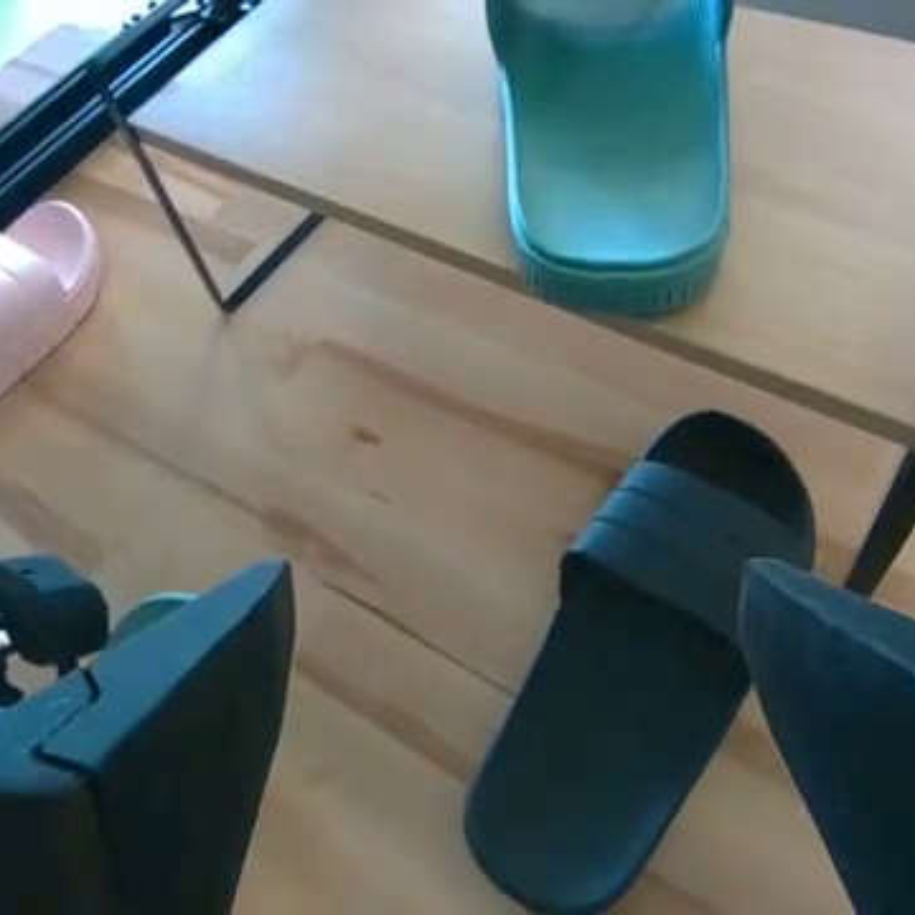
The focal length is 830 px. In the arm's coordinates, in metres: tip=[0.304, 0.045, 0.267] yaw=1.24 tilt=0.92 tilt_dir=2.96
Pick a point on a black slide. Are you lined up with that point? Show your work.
Black slide: at (626, 707)
Spot straight below the gripper: (609, 833)
Offset right in the picture ≈ 0.012 m
Offset up in the picture ≈ 0.046 m
Picture right, in the arm's axes = (cos(yaw), sin(yaw)) = (cos(1.24), sin(1.24)) = (0.325, 0.946)
Picture up, in the arm's axes = (-sin(yaw), cos(yaw)) = (-0.946, 0.325)
Move = offset right · picture right + offset up · picture up = 0.012 · (0.325, 0.946) + 0.046 · (-0.946, 0.325) = (-0.040, 0.026) m
New position = tip + move = (0.304, 0.045) + (-0.040, 0.026) = (0.264, 0.071) m
Length of the move = √((-0.040)² + 0.026²) = 0.048 m
Lined up (within 0.02 m)? 0.048 ≥ 0.02, so no
